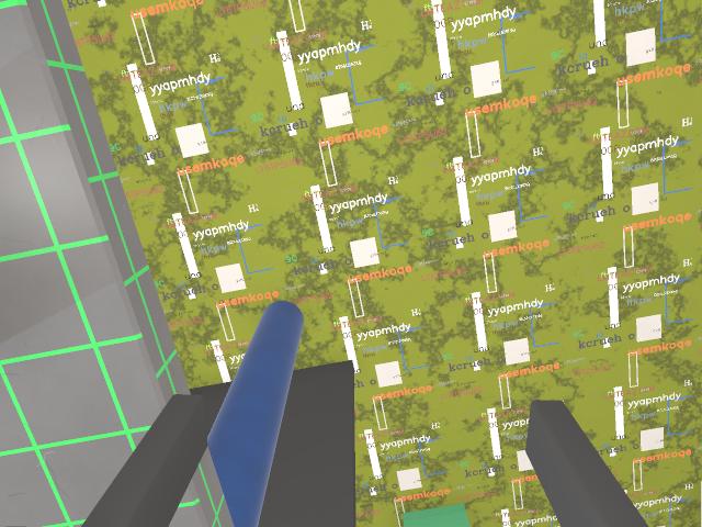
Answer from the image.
Under 9 cm from my fingertips to the point at (34, 24)? No.
Before grasping the point at (99, 313), what lateral and vertical alignment move is needed in cm? 11.3 cm to the left, 0.5 cm up.
If we only count the gripper's forward direction, how far is the point at (41, 408) from the fingertips in cm? 6.6 cm.
is the point at (41, 408) more right than the gripper fingers No.
